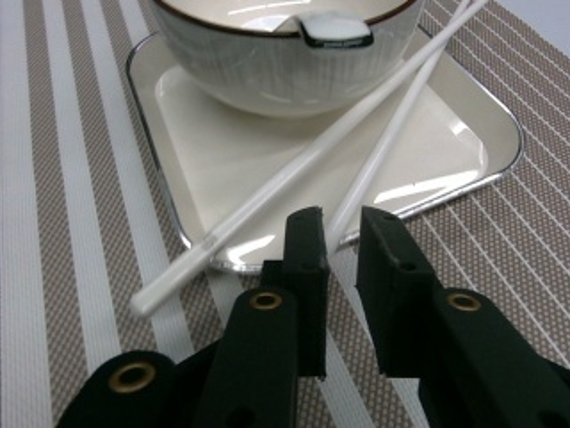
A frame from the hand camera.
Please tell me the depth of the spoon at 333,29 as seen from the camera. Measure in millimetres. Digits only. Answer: 96
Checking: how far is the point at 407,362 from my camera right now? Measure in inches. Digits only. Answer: 3.0
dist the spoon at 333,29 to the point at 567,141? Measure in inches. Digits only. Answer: 6.0
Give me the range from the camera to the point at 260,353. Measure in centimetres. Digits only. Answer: 5.7
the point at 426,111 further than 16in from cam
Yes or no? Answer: no
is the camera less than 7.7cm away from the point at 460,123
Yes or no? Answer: no
